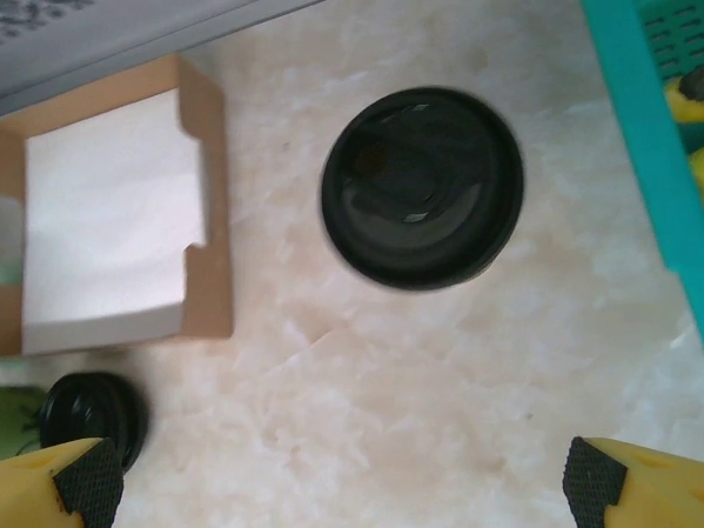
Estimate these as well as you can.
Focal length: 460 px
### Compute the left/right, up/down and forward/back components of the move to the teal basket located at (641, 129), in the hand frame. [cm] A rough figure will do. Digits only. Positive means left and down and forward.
(-11, -5, 11)

